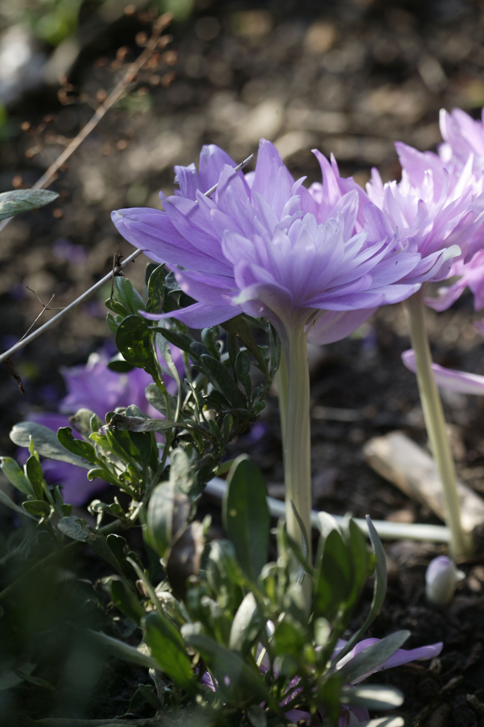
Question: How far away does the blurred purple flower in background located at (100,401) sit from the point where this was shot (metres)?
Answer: 0.34 metres

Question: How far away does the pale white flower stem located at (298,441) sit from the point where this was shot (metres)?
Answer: 0.25 metres

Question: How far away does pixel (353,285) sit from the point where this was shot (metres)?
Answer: 0.22 metres

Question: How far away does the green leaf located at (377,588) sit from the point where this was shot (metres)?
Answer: 0.22 metres

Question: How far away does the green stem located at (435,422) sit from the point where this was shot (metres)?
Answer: 0.30 metres

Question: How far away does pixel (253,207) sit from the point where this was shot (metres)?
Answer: 0.23 metres

